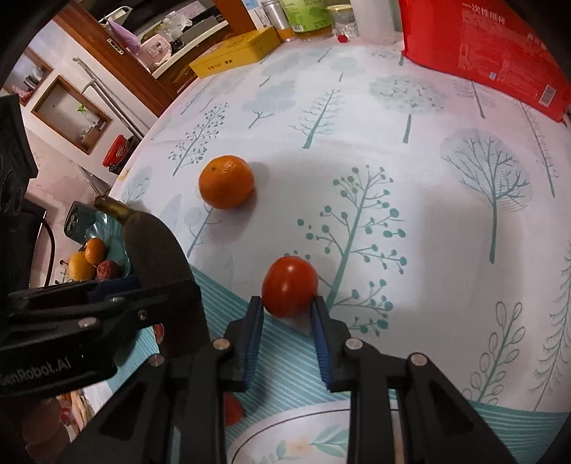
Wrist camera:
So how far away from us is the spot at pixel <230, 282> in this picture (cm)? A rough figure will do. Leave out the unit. 16
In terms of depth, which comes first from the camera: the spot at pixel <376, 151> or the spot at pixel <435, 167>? spot at pixel <435, 167>
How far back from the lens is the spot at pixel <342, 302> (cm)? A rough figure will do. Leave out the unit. 13
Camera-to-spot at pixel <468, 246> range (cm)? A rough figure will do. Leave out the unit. 11
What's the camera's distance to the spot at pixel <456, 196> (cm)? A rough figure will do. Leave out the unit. 12
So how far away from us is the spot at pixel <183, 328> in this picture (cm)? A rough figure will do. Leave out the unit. 10
